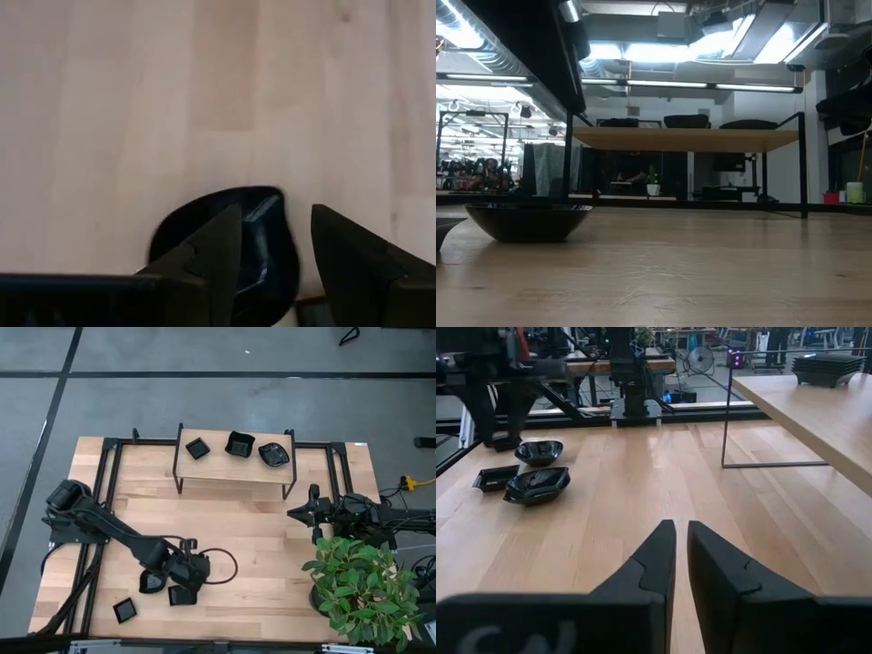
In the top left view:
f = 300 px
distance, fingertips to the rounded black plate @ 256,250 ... 2.7 inches
